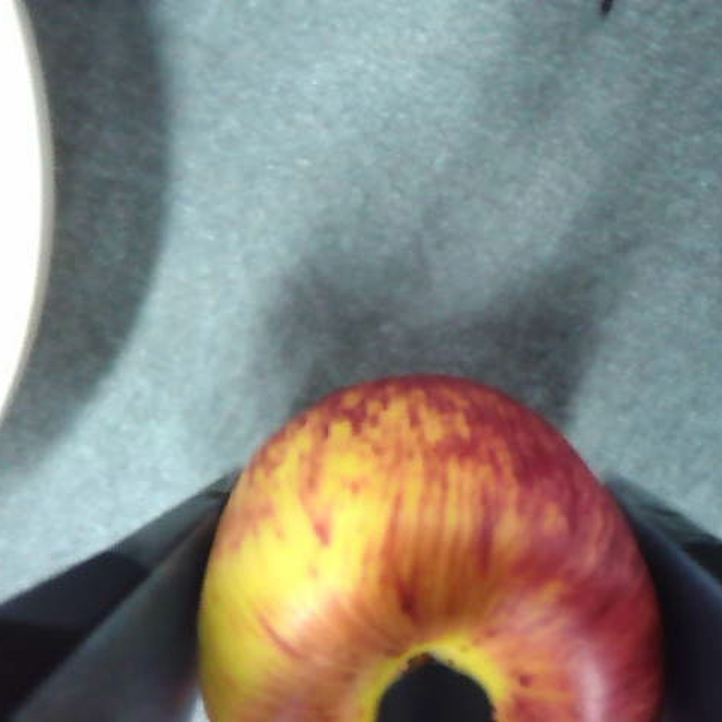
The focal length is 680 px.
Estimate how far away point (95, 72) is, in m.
0.133
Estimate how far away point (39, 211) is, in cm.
11.5
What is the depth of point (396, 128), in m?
0.136
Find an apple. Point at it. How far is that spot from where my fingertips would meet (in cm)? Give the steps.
Where the fingertips would meet: pixel (423, 489), depth ≈ 13.4 cm
Apple: pixel (417, 522), depth ≈ 8.3 cm
Ahead = object depth − fingertip depth = 8.3 − 13.4 = -5.1 cm
Right of the fingertips ≈ -0.1 cm
Down from the fingertips ≈ -0.6 cm
Straight-line distance = √(ahead² + right² + down²) = √((-5.1)² + (-0.1)² + (-0.6)²) = 5.1 cm
